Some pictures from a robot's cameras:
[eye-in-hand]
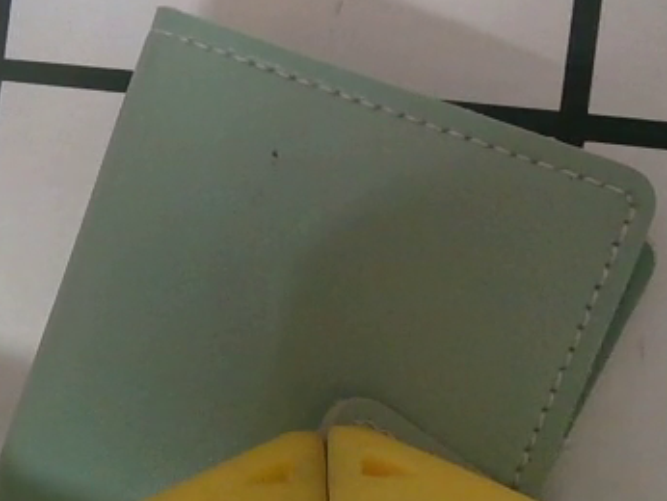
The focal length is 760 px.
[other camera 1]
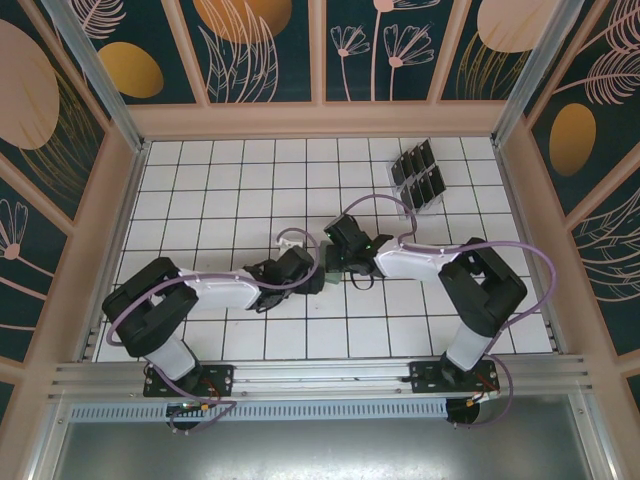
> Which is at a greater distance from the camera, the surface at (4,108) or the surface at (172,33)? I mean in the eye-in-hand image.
The surface at (4,108)
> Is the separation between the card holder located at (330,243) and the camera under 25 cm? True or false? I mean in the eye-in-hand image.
True
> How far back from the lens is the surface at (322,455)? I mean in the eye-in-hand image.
Approximately 8.4 cm
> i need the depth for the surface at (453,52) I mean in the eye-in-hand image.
Approximately 11.4 cm
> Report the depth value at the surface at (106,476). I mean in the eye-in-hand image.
Approximately 11.1 cm
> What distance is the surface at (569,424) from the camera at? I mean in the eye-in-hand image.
Approximately 11.0 cm
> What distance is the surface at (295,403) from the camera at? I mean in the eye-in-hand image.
Approximately 10.3 cm
